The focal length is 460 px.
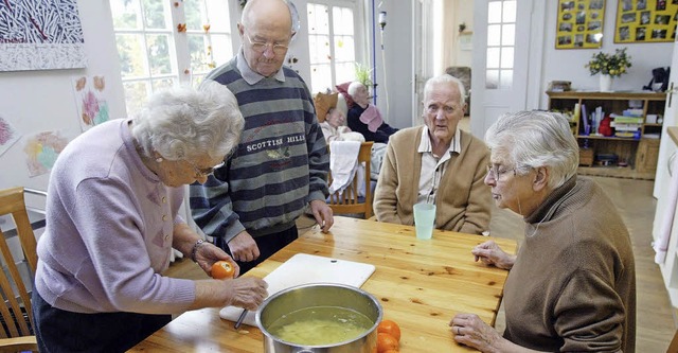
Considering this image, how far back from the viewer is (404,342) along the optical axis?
97 centimetres

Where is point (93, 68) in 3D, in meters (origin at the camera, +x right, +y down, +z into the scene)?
(-1.34, -0.59, 2.53)

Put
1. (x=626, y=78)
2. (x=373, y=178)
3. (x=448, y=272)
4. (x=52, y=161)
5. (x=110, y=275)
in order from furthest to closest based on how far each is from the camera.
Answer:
(x=626, y=78) → (x=373, y=178) → (x=52, y=161) → (x=448, y=272) → (x=110, y=275)

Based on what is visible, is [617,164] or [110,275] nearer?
[110,275]

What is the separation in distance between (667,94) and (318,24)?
11.0 ft

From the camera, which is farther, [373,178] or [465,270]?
[373,178]

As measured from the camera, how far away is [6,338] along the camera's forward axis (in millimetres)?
1367

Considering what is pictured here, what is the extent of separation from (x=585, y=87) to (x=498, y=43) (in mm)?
1091

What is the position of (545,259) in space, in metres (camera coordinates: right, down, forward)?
(0.45, 0.18, 1.02)

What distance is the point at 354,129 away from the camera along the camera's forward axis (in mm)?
4523

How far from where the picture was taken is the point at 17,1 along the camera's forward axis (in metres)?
2.04

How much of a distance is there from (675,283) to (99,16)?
3447mm

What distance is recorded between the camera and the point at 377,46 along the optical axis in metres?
6.10

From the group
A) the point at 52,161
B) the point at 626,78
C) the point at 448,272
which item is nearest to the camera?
the point at 448,272

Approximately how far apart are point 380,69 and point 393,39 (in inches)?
22.3

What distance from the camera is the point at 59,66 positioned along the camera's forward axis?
90.7 inches

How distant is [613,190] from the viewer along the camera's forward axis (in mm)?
4473

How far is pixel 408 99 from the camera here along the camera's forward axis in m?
6.64

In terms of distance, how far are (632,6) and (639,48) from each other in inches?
17.1

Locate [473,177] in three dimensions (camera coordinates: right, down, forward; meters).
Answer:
(0.52, 0.00, 1.79)

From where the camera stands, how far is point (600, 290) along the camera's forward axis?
93 centimetres

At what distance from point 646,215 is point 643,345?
2.01m
